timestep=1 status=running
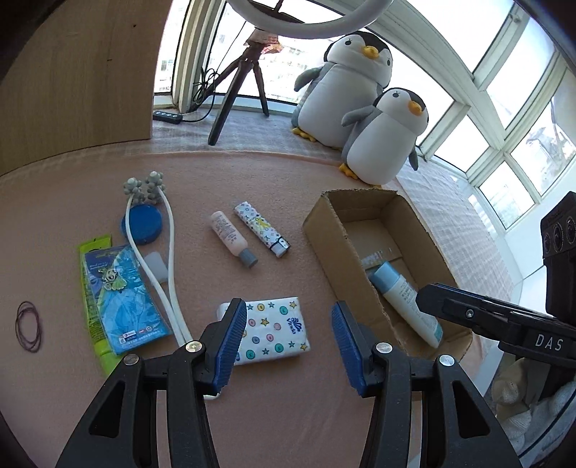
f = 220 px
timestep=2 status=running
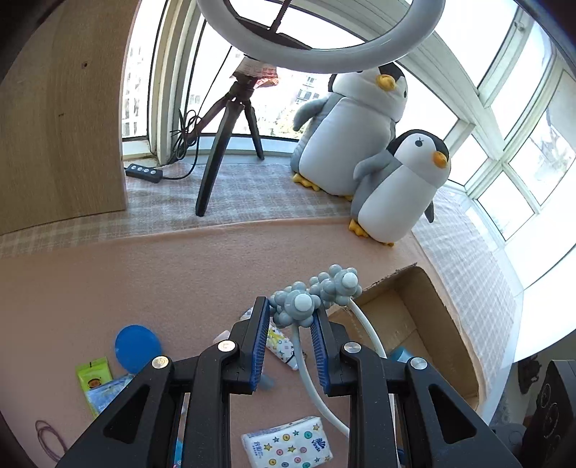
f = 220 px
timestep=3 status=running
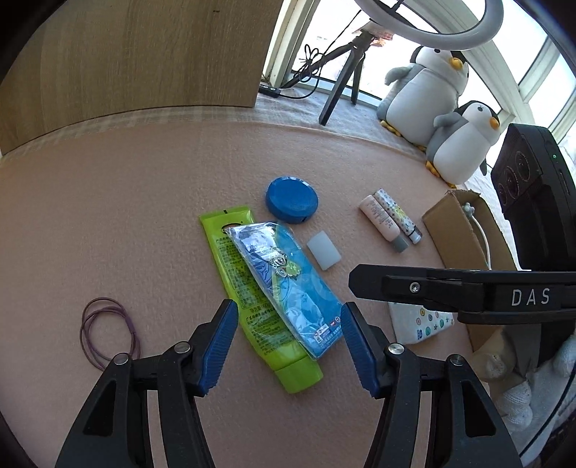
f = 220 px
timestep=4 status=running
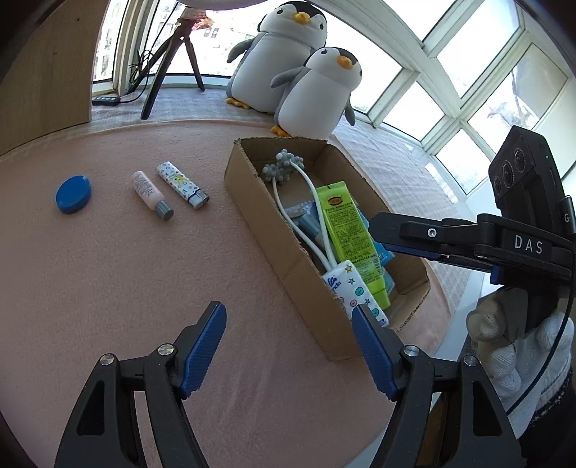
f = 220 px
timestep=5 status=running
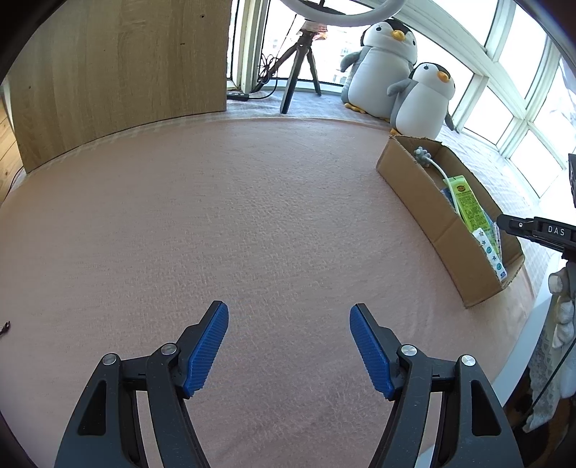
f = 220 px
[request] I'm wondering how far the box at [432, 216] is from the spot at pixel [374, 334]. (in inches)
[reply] 8.9in.
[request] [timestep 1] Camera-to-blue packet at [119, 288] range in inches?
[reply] 6.2in.
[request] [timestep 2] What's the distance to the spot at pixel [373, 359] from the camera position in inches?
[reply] 2.8in.
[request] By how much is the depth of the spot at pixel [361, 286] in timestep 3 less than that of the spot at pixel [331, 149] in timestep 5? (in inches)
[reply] 8.4in.
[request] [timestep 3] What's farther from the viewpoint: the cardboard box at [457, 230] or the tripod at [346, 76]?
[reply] The tripod.
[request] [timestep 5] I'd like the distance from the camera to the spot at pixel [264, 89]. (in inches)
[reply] 17.7in.
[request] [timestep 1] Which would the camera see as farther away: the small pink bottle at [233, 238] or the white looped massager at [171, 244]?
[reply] The small pink bottle.
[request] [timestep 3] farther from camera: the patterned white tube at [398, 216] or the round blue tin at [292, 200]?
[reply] The patterned white tube.
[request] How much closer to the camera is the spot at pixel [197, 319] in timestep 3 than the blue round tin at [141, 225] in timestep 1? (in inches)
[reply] 2.4in.
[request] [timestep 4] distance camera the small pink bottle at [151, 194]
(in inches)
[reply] 7.7in.
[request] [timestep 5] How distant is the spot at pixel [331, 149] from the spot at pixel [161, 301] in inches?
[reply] 12.4in.
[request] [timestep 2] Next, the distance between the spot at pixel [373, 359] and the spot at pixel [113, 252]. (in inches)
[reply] 11.2in.
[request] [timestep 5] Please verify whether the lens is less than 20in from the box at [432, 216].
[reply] Yes.
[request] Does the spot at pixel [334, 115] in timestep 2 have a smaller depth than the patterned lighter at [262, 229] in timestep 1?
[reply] No.
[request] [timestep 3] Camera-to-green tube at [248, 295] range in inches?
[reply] 5.9in.
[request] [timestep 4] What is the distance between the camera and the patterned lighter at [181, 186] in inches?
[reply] 8.9in.
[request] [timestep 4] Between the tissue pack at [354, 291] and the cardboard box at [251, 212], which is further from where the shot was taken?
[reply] The cardboard box.
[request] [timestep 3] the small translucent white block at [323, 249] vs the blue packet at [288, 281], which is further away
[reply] The small translucent white block.
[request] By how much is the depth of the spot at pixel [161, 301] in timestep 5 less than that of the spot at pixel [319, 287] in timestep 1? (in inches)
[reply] 3.5in.
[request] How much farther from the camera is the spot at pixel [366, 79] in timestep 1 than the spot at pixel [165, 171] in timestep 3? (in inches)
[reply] 5.6in.
